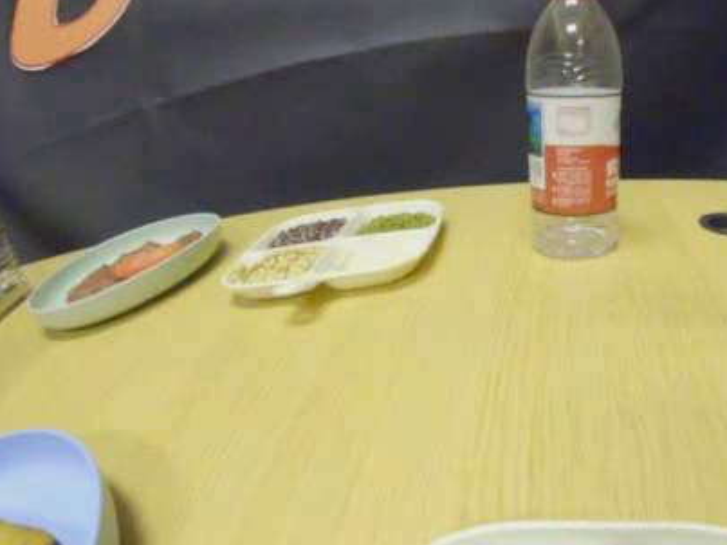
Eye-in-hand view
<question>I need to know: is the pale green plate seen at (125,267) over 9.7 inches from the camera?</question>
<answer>Yes</answer>
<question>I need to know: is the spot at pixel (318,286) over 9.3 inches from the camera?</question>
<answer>Yes</answer>
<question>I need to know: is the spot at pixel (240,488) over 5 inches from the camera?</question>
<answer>Yes</answer>
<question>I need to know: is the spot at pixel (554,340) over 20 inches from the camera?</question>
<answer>No</answer>
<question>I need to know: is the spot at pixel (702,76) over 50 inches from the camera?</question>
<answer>No</answer>
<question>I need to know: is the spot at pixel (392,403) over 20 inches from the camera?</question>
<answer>No</answer>
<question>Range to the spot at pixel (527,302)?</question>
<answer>13.1 inches</answer>
